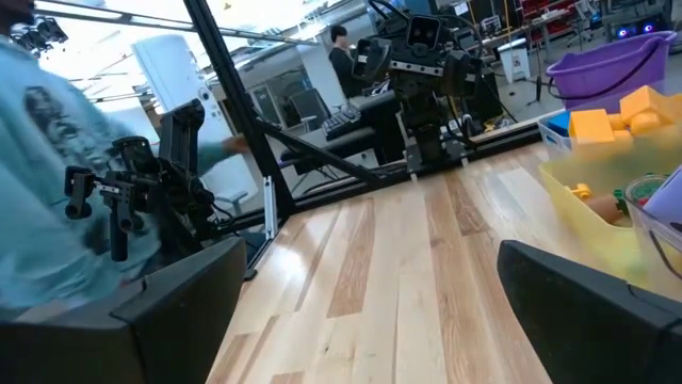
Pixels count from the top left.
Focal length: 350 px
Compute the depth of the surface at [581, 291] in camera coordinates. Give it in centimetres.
Approx. 7 centimetres
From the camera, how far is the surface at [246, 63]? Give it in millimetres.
Approx. 4426 millimetres
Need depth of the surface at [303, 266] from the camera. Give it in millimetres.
Approx. 562 millimetres
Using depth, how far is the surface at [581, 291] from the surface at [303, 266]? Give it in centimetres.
Approx. 51 centimetres
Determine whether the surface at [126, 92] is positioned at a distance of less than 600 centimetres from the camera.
Yes
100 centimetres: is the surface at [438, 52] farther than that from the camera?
No
